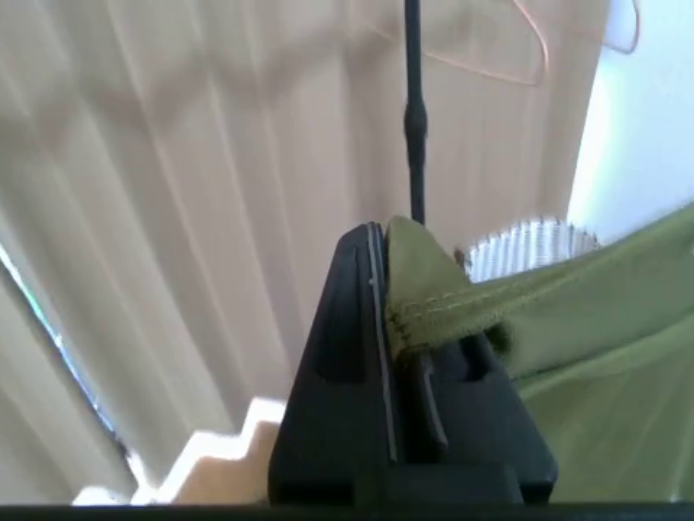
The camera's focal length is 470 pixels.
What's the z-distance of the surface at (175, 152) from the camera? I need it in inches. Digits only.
31.0
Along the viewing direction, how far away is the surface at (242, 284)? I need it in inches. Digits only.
37.9
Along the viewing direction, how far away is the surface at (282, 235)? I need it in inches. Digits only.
38.2
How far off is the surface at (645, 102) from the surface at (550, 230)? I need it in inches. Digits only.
16.8
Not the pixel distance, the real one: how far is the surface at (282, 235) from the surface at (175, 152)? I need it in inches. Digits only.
10.6
